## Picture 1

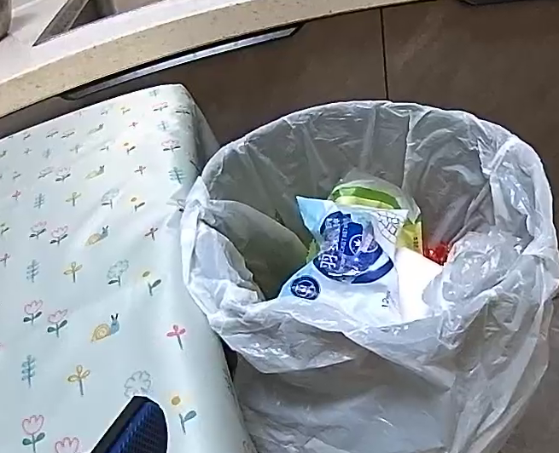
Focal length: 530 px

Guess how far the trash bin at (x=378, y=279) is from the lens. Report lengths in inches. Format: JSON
{"answer_in": 13.1}
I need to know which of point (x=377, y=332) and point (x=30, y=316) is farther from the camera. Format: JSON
{"answer": "point (x=30, y=316)"}
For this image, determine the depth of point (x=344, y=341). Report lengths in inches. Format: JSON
{"answer_in": 10.4}
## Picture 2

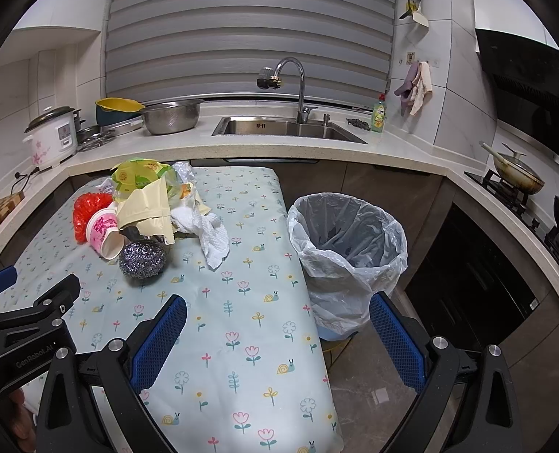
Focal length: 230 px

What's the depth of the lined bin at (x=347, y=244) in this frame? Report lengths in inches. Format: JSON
{"answer_in": 23.4}
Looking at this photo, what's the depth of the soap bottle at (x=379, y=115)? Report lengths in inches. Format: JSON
{"answer_in": 40.3}
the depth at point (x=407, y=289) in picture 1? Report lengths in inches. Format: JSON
{"answer_in": 13.4}
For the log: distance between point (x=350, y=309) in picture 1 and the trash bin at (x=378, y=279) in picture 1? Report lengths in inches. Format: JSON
{"answer_in": 1.0}
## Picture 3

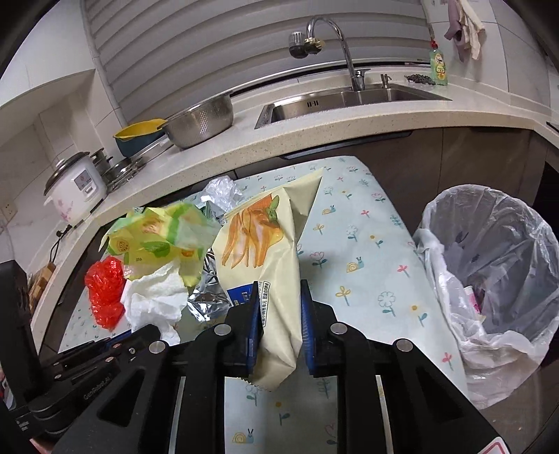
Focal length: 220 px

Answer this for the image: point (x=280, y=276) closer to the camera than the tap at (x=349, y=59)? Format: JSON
{"answer": true}
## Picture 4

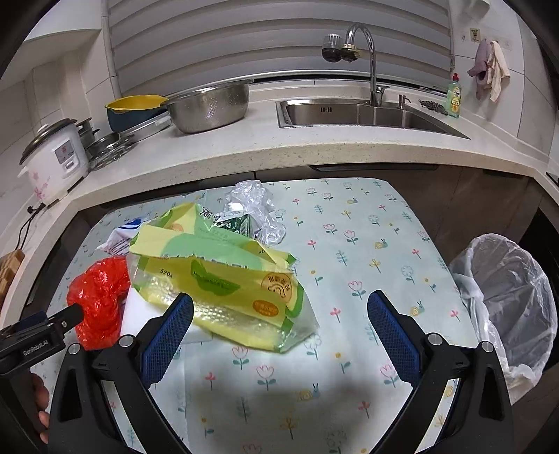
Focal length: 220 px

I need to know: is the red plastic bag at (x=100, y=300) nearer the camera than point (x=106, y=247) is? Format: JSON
{"answer": true}
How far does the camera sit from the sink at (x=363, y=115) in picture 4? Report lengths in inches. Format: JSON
{"answer_in": 28.5}
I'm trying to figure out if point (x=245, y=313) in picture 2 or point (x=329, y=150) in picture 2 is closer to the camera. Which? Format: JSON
{"answer": "point (x=245, y=313) in picture 2"}
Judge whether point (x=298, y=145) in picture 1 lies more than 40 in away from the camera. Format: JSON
{"answer": false}
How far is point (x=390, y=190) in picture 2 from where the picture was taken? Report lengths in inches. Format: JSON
{"answer_in": 32.0}
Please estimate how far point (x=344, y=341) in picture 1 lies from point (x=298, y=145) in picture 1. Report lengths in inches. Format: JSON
{"answer_in": 8.8}
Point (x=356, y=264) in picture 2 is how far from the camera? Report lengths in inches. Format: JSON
{"answer_in": 22.7}
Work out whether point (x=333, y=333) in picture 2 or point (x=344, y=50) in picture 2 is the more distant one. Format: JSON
{"answer": "point (x=344, y=50) in picture 2"}
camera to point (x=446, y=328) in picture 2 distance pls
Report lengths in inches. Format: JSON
{"answer_in": 30.0}
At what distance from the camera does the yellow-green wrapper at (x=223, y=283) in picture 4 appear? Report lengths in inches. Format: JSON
{"answer_in": 6.2}
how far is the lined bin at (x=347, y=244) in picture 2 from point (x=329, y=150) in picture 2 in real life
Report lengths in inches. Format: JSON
{"answer_in": 11.8}
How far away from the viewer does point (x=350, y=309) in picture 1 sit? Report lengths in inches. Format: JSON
{"answer_in": 13.2}
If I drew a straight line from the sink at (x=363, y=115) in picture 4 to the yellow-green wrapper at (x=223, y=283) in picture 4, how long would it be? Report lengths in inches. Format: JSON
{"answer_in": 33.4}
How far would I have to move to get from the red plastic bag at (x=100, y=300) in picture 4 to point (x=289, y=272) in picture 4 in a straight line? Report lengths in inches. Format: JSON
{"answer_in": 8.6}
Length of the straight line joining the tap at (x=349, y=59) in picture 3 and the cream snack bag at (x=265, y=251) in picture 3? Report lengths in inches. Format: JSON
{"answer_in": 33.8}
